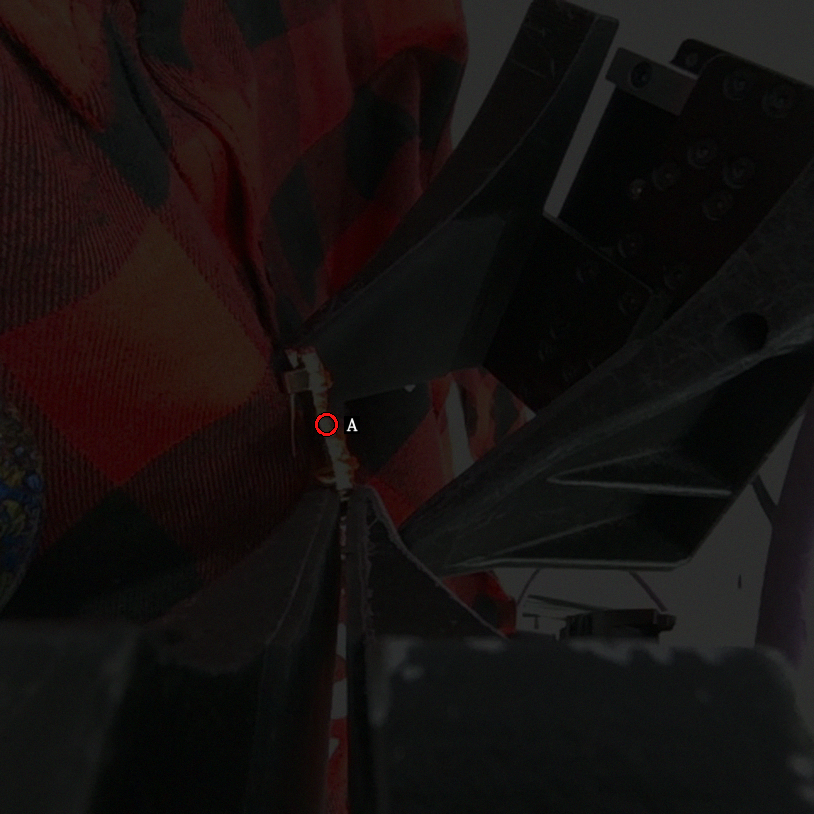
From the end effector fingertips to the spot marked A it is 2.3 cm.
